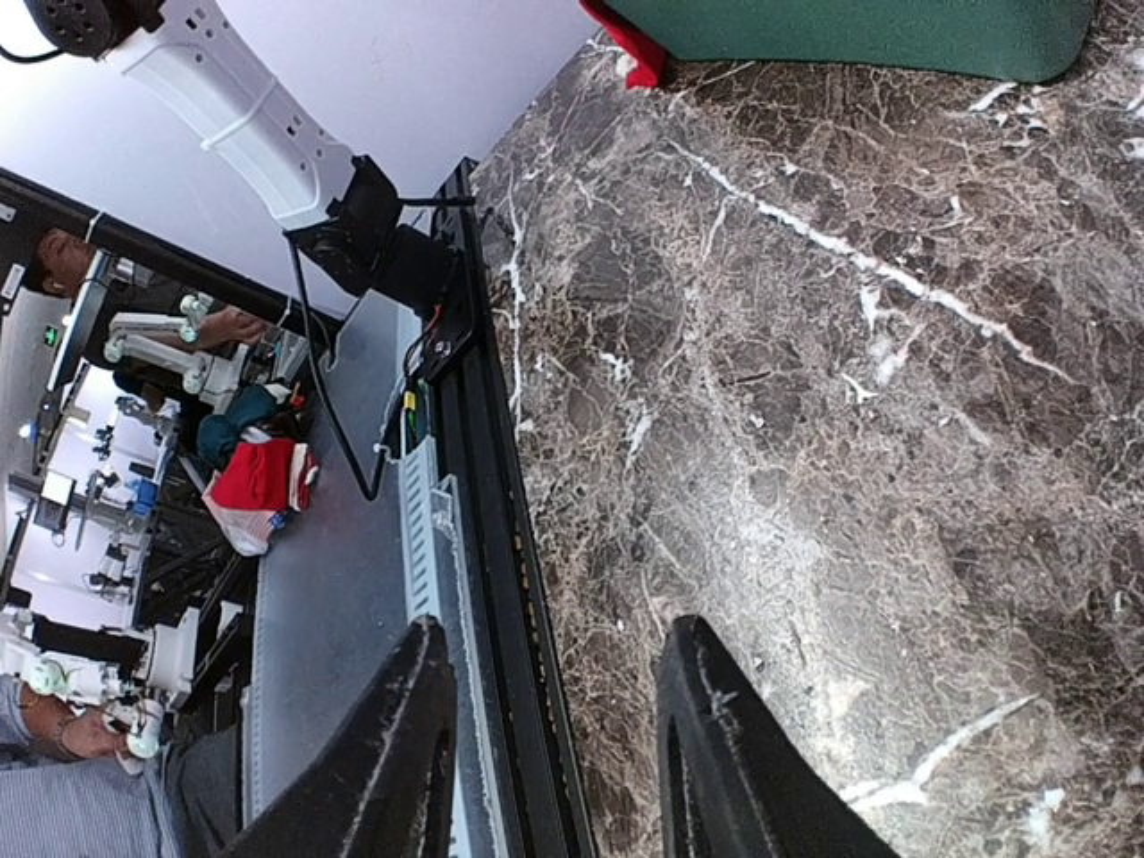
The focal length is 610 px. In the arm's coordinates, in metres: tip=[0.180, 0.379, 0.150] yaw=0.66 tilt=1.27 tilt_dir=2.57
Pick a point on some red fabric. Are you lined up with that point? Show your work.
Red fabric: pixel (649, 58)
Going straight down, the gripper lands at: (883, 680)
Gap right in the image ~ -0.034 m
Gap up in the image ~ 0.383 m
Image right, in the arm's axes = (cos(yaw), sin(yaw)) = (cos(0.66), sin(0.66)) = (0.790, 0.613)
Image up, in the arm's axes = (-sin(yaw), cos(yaw)) = (-0.613, 0.790)
Move = gap right * image right + gap up * image up = -0.034 * (0.790, 0.613) + 0.383 * (-0.613, 0.790) = (-0.262, 0.282) m
New position = tip + move = (0.180, 0.379) + (-0.262, 0.282) = (-0.082, 0.661) m
Length of the move = sqrt((-0.262)**2 + 0.282**2) = 0.385 m
Lined up (within 0.02 m)? 0.385 >= 0.02, so no
